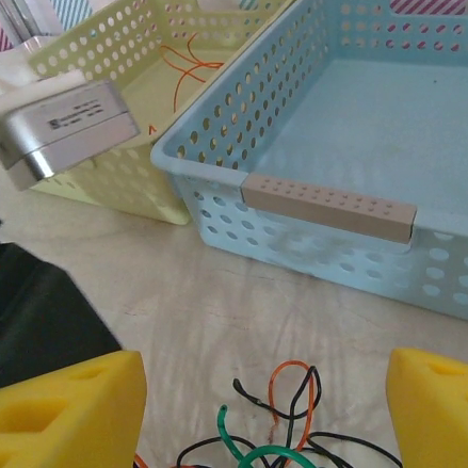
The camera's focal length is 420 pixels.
### What lateral offset do the fingertips have to make up to be aligned with the blue basket located at <455, 276>, in millimetres? Tell me briefly.
My estimate is 89 millimetres to the right.

